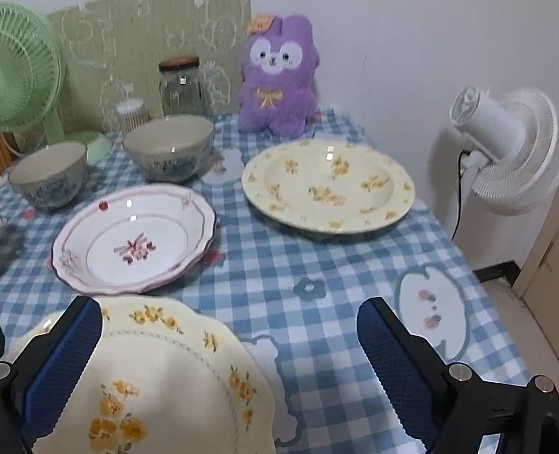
camera range to the white fan at column 506, row 152: 22 inches.
camera range to point column 196, row 150: 16 inches.
camera range to point column 131, row 254: 13 inches.
camera range to point column 300, row 81: 21 inches.
camera range to point column 435, row 182: 33 inches.
camera range to point column 242, row 287: 12 inches.
depth at point column 2, row 284: 11 inches.
point column 13, row 281 range from camera: 12 inches.
